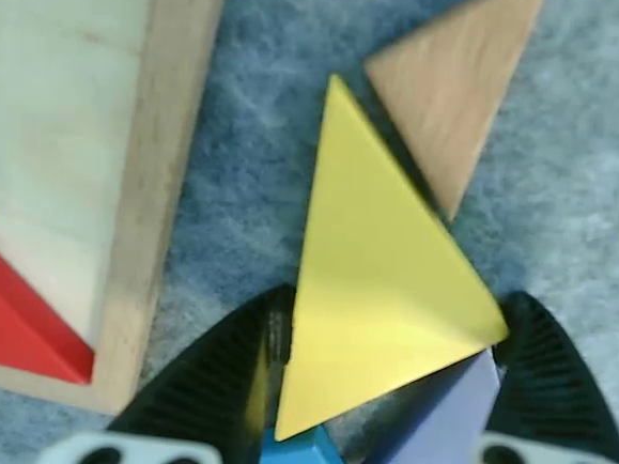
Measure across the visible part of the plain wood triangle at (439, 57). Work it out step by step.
Physical size ≈ 1.9 cm
Opposite edges: (399, 41), (507, 86)
Size in pixels = √((507 − 399)² + (86 − 41)²) = 117 px
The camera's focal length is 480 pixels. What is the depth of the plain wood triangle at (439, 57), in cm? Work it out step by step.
Depth = focal length × physical size / size in pixels = 480 × 1.9 / 117 = 7.8 cm
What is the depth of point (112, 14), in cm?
8.2
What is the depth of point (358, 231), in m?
0.10
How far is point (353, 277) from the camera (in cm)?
10.0
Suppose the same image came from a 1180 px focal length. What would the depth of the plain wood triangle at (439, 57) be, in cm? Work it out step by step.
Depth = focal length × physical size / size in pixels = 1180 × 1.9 / 117 = 19.2 cm
